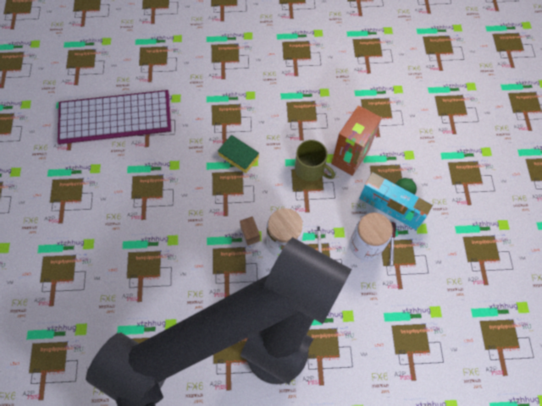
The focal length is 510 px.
- Determine the distance from the box at [395, 201] to pixel [428, 79].
1: 0.2 m
2: 0.9 m
3: 0.4 m
4: 1.9 m
- 3
- Determine the distance from the jar at [283, 229] to the sponge at [238, 153].
1: 2.6 m
2: 0.6 m
3: 1.3 m
4: 0.3 m
- 4
- Determine the distance from pixel [121, 369] to pixel [133, 124].
1: 5.7 m
2: 1.4 m
3: 0.7 m
4: 2.8 m
- 3
